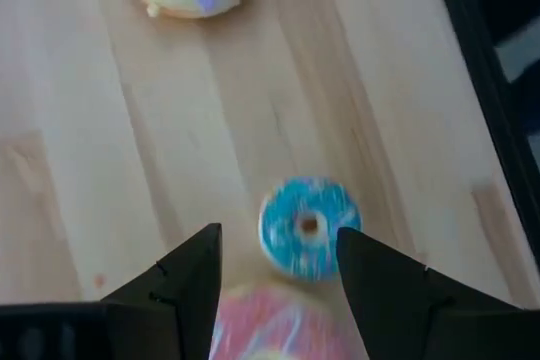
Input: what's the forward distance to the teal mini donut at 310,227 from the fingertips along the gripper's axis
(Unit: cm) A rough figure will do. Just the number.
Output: 5
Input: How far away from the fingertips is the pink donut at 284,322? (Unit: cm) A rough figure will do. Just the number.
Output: 6
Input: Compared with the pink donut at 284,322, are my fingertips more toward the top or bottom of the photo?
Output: top
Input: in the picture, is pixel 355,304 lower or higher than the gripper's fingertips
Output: lower
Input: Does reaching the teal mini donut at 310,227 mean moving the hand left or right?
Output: right
